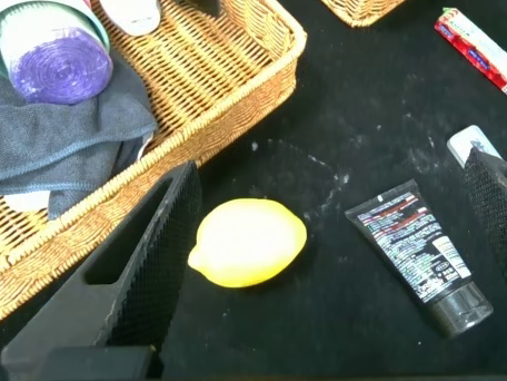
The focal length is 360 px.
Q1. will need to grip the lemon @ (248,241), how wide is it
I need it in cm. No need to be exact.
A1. 7 cm

